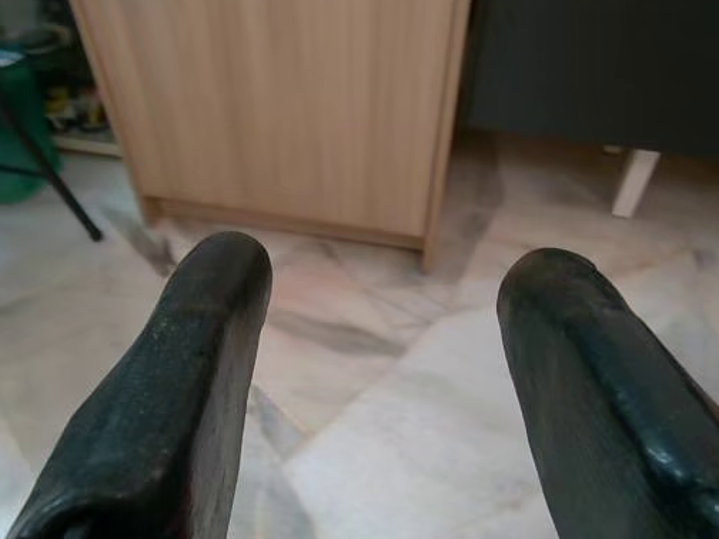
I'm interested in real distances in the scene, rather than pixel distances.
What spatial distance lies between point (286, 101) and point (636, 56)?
0.556 metres

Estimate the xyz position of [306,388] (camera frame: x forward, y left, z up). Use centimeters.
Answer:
(91.6, 8.7, -18.6)

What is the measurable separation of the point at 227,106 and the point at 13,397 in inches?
22.25

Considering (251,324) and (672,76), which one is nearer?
(251,324)

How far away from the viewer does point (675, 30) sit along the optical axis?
2.864 ft

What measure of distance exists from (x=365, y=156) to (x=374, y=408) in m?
0.401

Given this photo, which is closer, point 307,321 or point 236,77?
point 236,77

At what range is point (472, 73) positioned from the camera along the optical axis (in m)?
0.975

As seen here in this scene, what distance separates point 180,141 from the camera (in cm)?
98.7

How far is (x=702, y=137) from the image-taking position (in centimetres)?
97.4

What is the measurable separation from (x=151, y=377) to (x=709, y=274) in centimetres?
126.1

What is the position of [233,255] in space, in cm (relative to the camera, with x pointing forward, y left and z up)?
(9.4, 2.1, 0.2)

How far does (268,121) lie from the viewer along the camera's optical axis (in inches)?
36.44

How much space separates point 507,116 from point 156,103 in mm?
603

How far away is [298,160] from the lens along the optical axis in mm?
968

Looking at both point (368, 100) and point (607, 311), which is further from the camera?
point (368, 100)

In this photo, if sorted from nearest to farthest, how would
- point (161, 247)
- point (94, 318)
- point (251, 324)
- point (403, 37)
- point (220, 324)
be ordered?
point (220, 324), point (251, 324), point (403, 37), point (94, 318), point (161, 247)

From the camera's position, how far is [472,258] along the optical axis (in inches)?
44.58

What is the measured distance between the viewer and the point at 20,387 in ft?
2.920

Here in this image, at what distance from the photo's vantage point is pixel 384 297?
105.6 centimetres

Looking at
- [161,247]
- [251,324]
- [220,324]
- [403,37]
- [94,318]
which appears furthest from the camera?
[161,247]

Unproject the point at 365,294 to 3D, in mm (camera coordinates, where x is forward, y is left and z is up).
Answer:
(1057, -9, -44)

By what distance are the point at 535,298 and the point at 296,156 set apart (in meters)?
0.905
